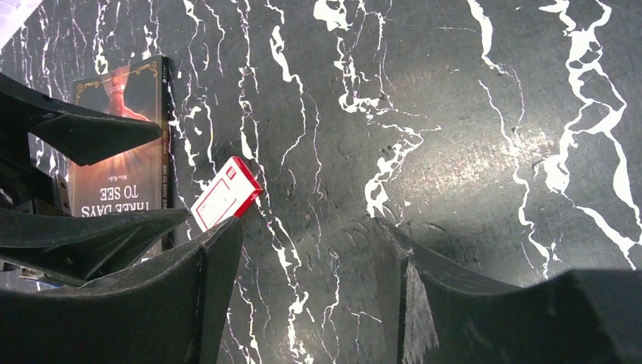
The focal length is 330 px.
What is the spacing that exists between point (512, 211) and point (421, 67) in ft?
0.355

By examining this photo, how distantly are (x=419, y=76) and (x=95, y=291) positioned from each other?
21.2cm

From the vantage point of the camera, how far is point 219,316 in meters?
0.119

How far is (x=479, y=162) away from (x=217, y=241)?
16.1 cm

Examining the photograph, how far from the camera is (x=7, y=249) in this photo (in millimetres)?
170

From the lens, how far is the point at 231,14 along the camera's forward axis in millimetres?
304

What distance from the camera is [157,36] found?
1.163ft

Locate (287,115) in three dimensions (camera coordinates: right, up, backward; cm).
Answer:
(-2.8, 5.7, -26.9)

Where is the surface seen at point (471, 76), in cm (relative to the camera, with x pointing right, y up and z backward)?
(9.4, 6.8, -20.5)

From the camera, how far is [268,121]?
0.910 feet

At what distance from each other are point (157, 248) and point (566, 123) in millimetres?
343

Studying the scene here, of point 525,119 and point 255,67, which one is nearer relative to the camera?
point 525,119

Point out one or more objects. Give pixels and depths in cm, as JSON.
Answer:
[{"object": "book", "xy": [121, 180], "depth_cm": 35.5}, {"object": "box", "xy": [226, 193], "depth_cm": 28.2}]

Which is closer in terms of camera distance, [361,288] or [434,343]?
[434,343]

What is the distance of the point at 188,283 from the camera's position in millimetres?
90

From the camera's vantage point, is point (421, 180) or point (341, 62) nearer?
point (421, 180)

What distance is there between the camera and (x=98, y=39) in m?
0.412

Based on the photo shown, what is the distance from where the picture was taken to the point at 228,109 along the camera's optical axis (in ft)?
0.984
